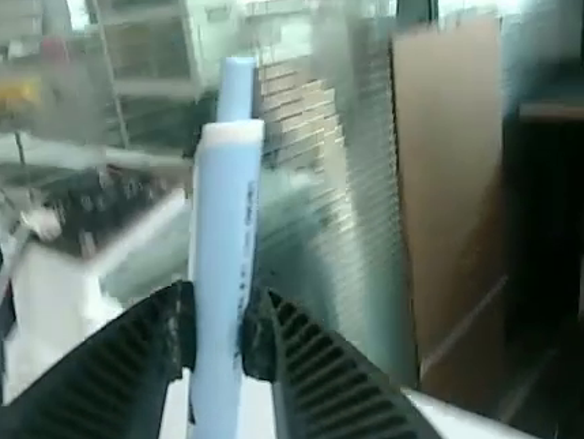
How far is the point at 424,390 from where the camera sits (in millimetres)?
1449

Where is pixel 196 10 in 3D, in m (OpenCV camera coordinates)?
(-0.124, -0.273, 0.793)

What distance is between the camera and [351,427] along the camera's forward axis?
9.2cm

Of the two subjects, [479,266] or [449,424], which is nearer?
[449,424]

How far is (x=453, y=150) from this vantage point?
1.334 meters

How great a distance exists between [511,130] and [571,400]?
73.0cm

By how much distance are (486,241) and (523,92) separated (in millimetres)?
374

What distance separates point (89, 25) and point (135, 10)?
6.6 centimetres

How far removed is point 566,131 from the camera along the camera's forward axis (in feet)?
5.656

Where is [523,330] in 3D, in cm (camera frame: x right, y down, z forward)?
(66.5, 31.9, 183.2)

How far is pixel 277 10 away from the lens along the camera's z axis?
899 mm

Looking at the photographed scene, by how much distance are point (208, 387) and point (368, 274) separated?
109.2 centimetres

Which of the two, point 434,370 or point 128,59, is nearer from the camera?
point 128,59

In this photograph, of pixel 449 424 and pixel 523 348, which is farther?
pixel 523 348

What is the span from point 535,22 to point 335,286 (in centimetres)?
87.4

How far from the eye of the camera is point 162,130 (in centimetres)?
79.5

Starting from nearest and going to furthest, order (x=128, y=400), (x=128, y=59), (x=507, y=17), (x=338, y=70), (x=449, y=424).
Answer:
(x=128, y=400)
(x=449, y=424)
(x=128, y=59)
(x=338, y=70)
(x=507, y=17)

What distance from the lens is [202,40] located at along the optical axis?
2.656 feet

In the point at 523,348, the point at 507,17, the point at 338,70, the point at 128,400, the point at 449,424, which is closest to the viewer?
the point at 128,400

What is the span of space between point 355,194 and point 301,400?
1037mm

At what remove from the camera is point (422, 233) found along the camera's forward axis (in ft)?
4.270

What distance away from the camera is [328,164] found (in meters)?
1.056

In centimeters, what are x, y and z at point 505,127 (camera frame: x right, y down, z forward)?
(50.6, -21.9, 149.9)
